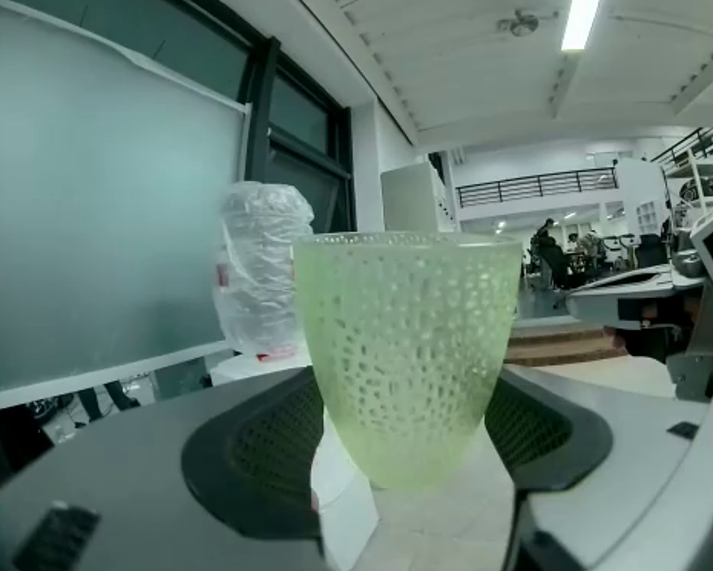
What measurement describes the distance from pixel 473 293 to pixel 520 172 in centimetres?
739.7

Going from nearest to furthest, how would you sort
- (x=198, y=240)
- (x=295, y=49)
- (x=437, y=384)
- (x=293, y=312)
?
1. (x=437, y=384)
2. (x=293, y=312)
3. (x=198, y=240)
4. (x=295, y=49)

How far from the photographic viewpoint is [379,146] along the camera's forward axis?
1.761m

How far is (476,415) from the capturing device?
7.1 centimetres

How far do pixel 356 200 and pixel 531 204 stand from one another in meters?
5.838

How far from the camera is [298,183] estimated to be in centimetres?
151.4

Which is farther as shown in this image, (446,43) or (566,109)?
(566,109)

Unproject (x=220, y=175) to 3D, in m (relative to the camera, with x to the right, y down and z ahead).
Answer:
(-0.680, -0.502, 0.997)

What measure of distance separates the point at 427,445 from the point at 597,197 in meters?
7.589

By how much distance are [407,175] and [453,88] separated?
4.532ft

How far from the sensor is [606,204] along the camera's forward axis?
363.1 centimetres

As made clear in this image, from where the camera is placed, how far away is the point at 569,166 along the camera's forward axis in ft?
13.720

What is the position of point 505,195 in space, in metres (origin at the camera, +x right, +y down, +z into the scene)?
(4.108, -2.457, 5.263)

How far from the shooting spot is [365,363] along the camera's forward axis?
0.207 feet

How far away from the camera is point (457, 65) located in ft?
4.699

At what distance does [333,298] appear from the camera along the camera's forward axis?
60 mm

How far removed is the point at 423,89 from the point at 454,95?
0.388m

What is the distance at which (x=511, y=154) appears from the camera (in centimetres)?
500.1

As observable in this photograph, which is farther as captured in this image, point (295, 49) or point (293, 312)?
point (295, 49)

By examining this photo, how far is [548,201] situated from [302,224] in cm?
694.6

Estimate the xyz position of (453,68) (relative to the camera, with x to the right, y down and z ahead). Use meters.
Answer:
(0.834, -2.048, 1.483)

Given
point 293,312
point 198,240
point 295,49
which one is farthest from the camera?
point 295,49
